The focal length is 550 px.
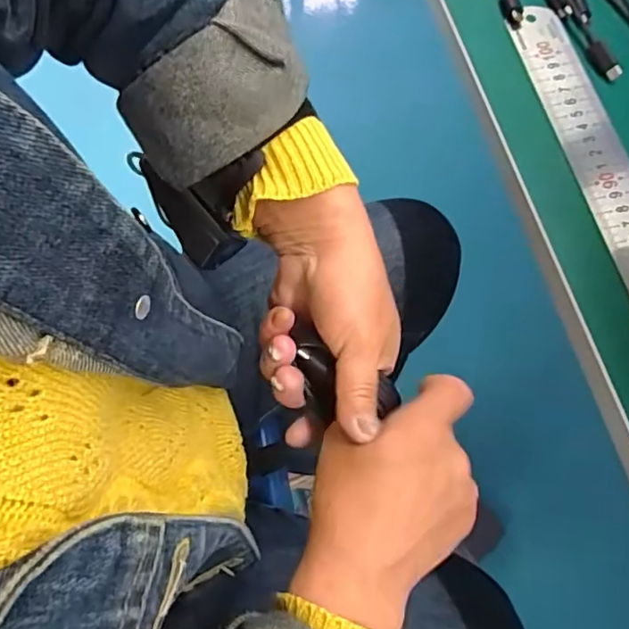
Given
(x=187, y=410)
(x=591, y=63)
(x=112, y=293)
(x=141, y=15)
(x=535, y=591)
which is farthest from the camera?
(x=535, y=591)

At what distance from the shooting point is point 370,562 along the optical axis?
23.8 cm

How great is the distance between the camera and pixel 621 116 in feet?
1.149

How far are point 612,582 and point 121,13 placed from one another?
3.447 ft

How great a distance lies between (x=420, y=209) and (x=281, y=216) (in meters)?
0.253

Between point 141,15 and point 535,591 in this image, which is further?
point 535,591

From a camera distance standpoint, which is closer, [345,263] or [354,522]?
[354,522]

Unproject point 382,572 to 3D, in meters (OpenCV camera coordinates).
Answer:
(0.030, 0.112, 0.239)

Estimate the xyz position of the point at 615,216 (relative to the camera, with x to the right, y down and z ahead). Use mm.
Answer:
(175, -57, 314)

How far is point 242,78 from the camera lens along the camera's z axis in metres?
0.246

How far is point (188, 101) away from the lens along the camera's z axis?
0.812ft

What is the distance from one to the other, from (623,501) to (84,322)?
1027mm

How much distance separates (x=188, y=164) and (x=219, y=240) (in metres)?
0.048

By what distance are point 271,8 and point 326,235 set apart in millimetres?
110

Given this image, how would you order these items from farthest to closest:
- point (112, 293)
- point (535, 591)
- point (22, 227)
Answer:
point (535, 591) → point (112, 293) → point (22, 227)

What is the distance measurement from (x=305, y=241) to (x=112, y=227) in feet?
0.449

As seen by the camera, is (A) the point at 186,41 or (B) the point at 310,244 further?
(B) the point at 310,244

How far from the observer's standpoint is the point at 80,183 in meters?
0.137

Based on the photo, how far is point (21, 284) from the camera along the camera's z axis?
0.132 metres

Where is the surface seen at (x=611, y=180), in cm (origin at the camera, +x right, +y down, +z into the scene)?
(17.8, -8.0, 32.2)

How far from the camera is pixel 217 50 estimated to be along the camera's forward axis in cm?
24.1

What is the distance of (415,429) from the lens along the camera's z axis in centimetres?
25.7

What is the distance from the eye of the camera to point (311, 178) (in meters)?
0.267
